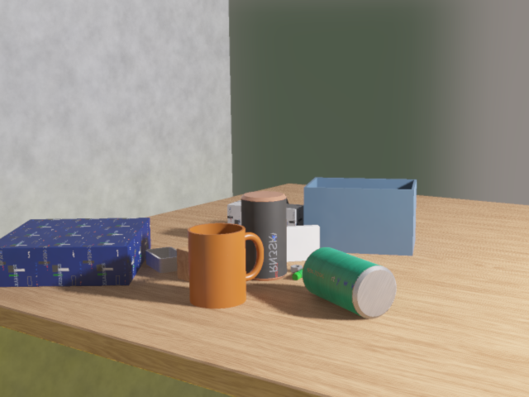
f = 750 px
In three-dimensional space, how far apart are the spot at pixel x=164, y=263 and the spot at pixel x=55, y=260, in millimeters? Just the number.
160

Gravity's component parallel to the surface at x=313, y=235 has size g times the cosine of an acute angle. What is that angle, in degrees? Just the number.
0

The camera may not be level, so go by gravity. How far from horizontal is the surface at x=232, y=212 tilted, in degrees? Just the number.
90

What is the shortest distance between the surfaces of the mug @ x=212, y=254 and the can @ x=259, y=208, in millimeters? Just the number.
38

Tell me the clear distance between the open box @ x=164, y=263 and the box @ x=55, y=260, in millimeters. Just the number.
5

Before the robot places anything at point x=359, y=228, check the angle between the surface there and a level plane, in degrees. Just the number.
90

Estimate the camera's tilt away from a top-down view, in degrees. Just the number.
80

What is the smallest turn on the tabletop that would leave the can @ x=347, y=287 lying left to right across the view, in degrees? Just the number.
61

